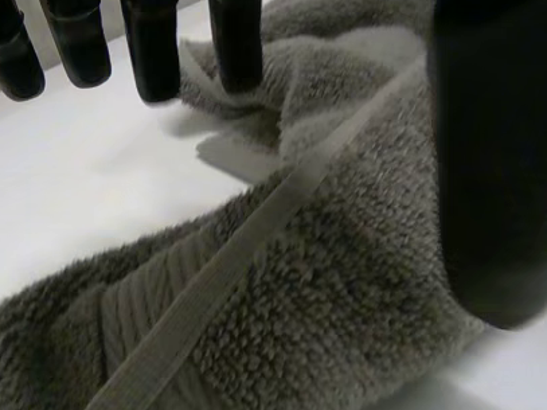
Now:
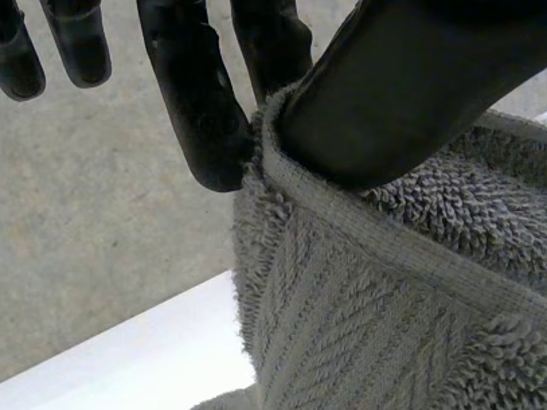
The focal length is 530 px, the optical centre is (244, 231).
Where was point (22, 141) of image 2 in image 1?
out of view
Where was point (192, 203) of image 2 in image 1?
out of view
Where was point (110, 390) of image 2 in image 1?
out of view
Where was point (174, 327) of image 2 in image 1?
out of view
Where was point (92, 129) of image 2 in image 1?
out of view
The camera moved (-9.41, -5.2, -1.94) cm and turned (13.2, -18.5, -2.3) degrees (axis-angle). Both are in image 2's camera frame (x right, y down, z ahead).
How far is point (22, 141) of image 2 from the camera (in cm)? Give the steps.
In image 1: out of view, so can't triangulate
Depth ≈ 64.8 cm
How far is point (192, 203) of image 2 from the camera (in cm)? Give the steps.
In image 1: out of view, so can't triangulate
Depth ≈ 72.4 cm
